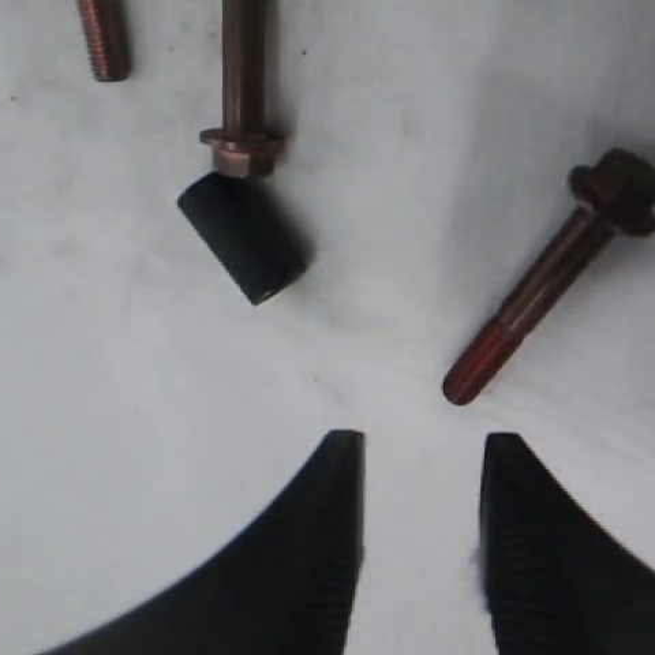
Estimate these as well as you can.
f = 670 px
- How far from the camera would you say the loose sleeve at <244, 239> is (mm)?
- Roughly 167 mm.
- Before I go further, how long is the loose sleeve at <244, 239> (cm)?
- About 3.3 cm, I think.
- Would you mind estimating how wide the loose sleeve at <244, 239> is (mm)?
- It measures about 21 mm.
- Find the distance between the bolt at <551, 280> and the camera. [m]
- Its depth is about 0.142 m.
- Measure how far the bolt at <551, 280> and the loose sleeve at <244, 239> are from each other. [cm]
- 7.6 cm or so.
